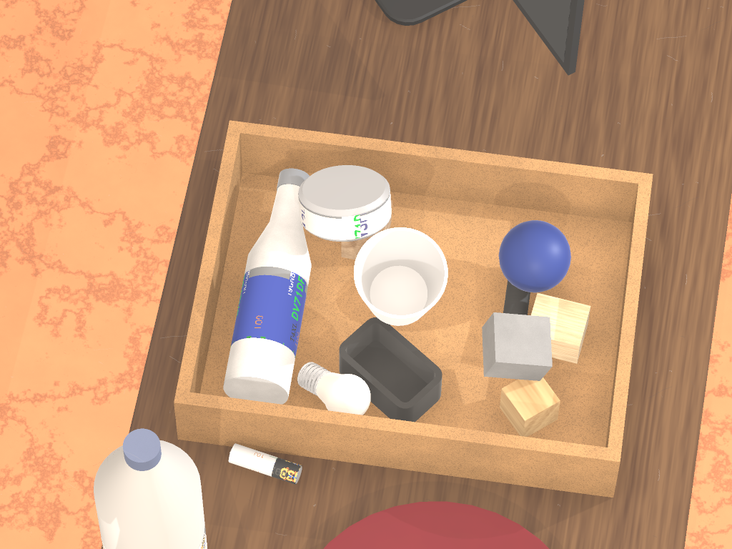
From the lens, pixel (247, 279) is about 9.0 feet away.
From where the picture was taken, pixel (94, 437) is about 11.9 feet away.
Along the camera's viewing axis, the tray near (391, 370) is 9.0 feet out.
In camera coordinates, the can near (344, 203) has a depth of 8.9 feet.
